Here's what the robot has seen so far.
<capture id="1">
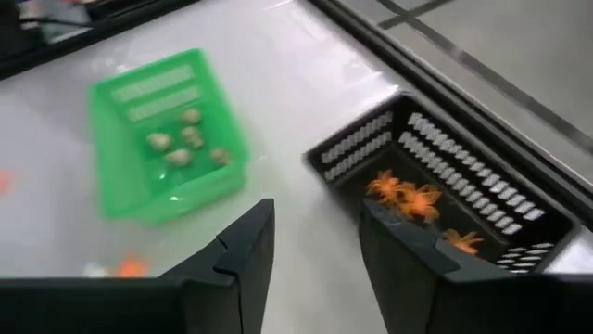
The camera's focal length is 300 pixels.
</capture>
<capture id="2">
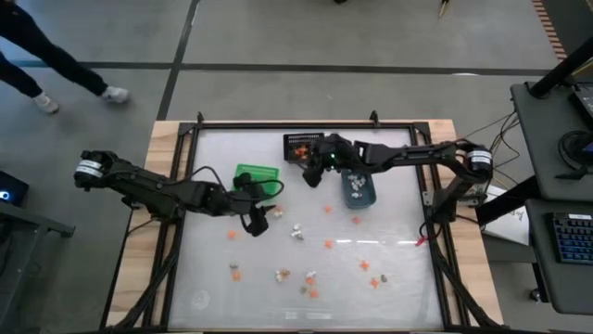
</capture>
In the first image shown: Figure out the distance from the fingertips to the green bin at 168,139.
23.8 centimetres.
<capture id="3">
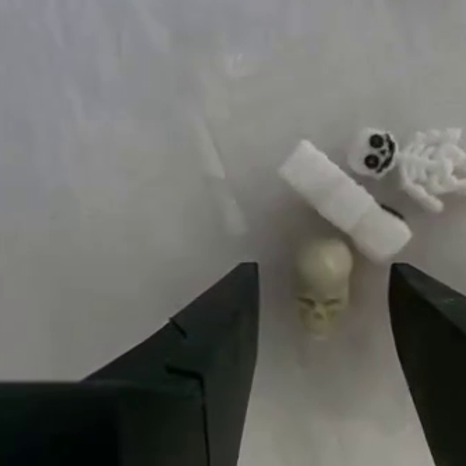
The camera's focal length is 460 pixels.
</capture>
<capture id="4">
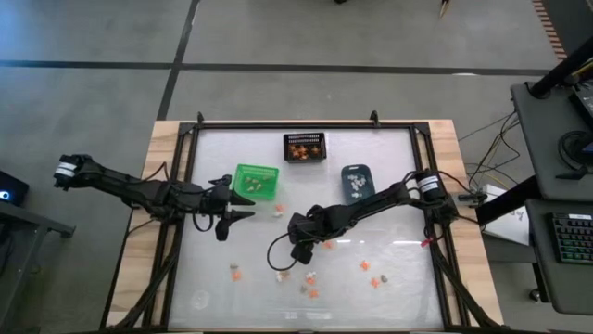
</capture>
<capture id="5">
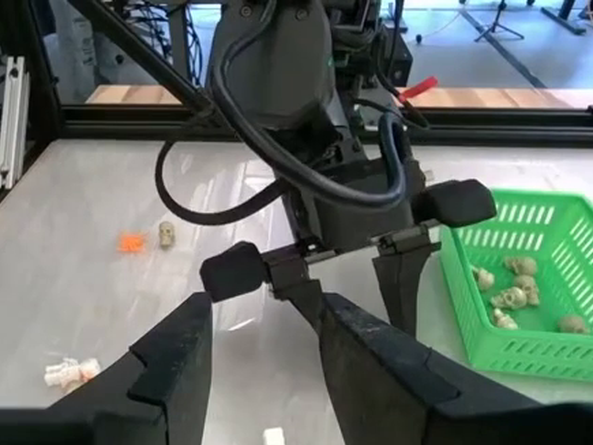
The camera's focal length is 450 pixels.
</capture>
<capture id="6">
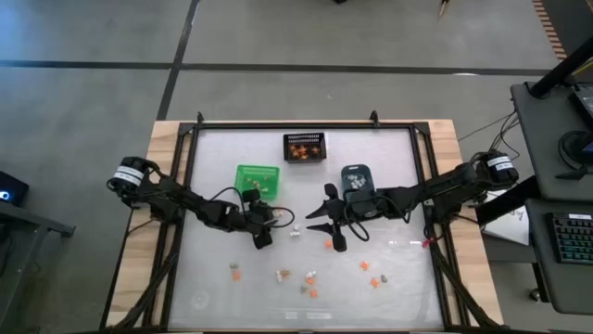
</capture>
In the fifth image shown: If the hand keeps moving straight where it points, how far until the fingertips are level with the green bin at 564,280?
21.3 centimetres.
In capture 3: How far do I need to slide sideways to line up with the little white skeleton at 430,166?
Right by 2.0 centimetres.
